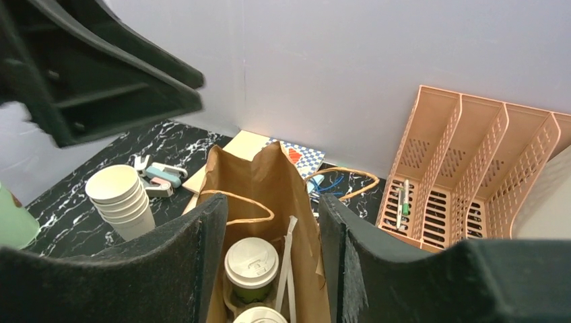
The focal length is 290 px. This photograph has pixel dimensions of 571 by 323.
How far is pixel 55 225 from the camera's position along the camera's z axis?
2.192 ft

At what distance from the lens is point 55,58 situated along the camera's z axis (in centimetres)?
15.8

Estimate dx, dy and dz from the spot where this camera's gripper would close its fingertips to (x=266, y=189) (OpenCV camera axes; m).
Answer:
(-0.022, 0.020, 0.287)

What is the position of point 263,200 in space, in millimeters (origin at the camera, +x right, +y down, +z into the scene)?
(-34, 55, 446)

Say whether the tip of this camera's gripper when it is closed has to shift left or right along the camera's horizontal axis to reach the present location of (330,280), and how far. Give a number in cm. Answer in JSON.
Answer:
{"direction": "right", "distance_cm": 2.5}

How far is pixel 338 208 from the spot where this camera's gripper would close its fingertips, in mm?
43

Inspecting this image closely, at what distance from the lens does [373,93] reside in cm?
68.5

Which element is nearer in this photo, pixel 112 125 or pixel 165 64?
pixel 112 125

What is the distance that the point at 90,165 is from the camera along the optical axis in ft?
2.683

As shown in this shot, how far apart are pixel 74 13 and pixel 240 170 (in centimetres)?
25.1

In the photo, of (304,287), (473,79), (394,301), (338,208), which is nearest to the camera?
(394,301)

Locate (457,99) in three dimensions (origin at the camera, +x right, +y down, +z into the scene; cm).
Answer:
(36.0, -13.6, 60.8)

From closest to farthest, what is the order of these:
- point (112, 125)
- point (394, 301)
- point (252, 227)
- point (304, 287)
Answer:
point (394, 301), point (112, 125), point (304, 287), point (252, 227)

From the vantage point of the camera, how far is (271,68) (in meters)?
0.748

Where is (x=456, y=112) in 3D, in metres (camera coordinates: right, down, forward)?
(0.347, -0.107, 0.591)

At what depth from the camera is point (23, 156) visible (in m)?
0.707

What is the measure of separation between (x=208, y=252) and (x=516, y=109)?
0.688 meters

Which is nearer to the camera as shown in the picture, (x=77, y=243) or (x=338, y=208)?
(x=338, y=208)

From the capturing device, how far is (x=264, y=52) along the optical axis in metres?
0.729

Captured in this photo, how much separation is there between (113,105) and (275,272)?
369mm

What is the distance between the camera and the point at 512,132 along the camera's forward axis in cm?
60.5

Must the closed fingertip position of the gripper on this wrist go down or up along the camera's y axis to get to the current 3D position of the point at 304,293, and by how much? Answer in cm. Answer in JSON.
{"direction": "down", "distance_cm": 16.4}

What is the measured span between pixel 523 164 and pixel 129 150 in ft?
3.297

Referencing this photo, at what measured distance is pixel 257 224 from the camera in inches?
19.04

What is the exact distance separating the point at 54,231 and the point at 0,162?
20.6 cm

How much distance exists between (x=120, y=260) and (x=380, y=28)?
0.654 meters

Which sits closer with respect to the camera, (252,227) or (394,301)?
(394,301)
